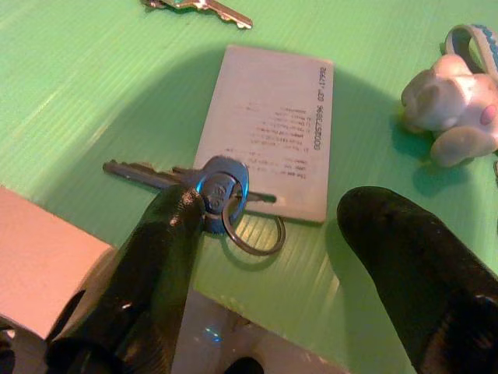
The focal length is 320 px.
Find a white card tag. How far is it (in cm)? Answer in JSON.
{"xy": [268, 121], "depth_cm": 12.2}
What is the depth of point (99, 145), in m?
0.12
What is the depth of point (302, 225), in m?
0.11
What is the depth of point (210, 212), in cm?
10.2
